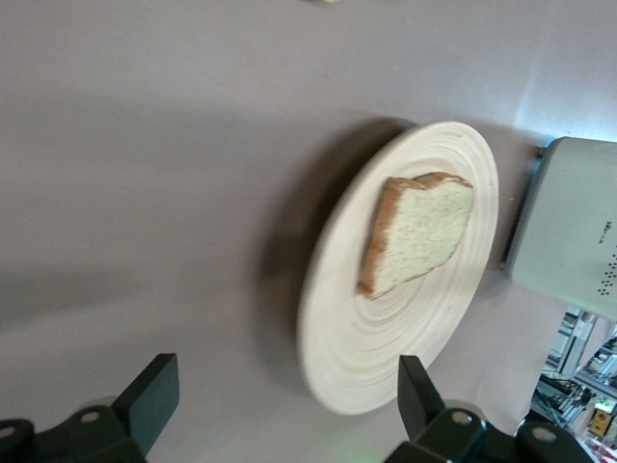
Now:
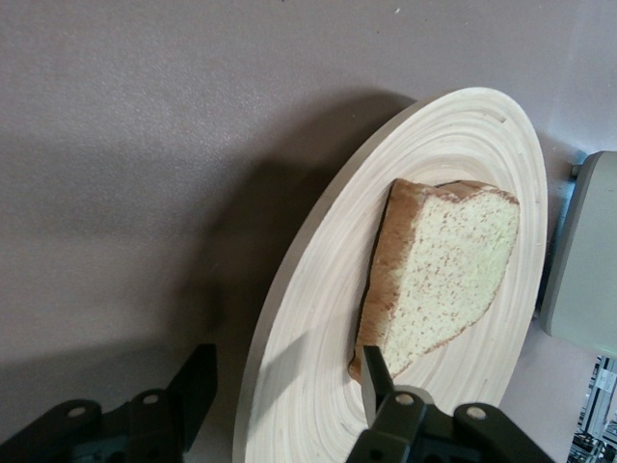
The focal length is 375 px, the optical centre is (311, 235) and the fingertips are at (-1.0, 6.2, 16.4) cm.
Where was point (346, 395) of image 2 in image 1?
[355, 304]
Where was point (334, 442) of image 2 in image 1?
[346, 330]
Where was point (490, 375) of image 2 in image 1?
[453, 303]
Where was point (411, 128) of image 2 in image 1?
[397, 149]
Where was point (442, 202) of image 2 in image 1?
[414, 190]
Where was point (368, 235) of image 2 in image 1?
[371, 209]
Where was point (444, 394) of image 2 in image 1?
[420, 313]
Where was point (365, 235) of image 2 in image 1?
[370, 209]
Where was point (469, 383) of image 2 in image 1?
[438, 307]
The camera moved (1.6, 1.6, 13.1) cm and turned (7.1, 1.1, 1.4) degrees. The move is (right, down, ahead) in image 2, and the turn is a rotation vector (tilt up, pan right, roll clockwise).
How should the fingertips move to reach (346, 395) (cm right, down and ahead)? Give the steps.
Same point in image 1: (355, 304)
Lens distortion: small
Corrected for the turn = (355, 304) rotated by (-7.1, -1.1, -1.4) degrees = (351, 352)
Disparity in y = 352 - 395 = -43 px
Pixels from centre = 352 - 235 = 117 px
Depth = (focal length * move down - pixels from centre * move ahead) / disparity = (375 * 1.6 - 117 * 13.1) / (-43) = (600 - 1532.7) / (-43) = -932.7 / (-43) = 21.7 cm
Right of the camera = (x - centre x) * depth / focal length = (346 - 311) * 21.7 / 375 = 2.0 cm
Down from the camera = (y - centre y) * depth / focal length = (395 - 235) * 21.7 / 375 = 9.3 cm
From the fingertips = (right, down, depth) - fingertips = (2.0, 9.3, 21.7) - (-1.0, 6.2, 16.4) = (3.0, 3.1, 5.3) cm
Would closing now pinch that exact spot? no
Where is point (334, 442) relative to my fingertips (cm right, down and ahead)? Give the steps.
Same point in image 1: (346, 330)
Lens distortion: small
Corrected for the turn = (346, 330) rotated by (-7.1, -1.1, -1.4) degrees = (343, 380)
Disparity in y = 380 - 442 = -62 px
Pixels from centre = 380 - 235 = 145 px
Depth = (focal length * move down - pixels from centre * move ahead) / disparity = (375 * 1.6 - 145 * 13.1) / (-62) = (600 - 1899.5) / (-62) = -1299.5 / (-62) = 21.0 cm
Right of the camera = (x - centre x) * depth / focal length = (334 - 311) * 21.0 / 375 = 1.3 cm
Down from the camera = (y - centre y) * depth / focal length = (442 - 235) * 21.0 / 375 = 11.6 cm
From the fingertips = (right, down, depth) - fingertips = (1.3, 11.6, 21.0) - (-1.0, 6.2, 16.4) = (2.3, 5.4, 4.6) cm
Would closing now pinch that exact spot? no
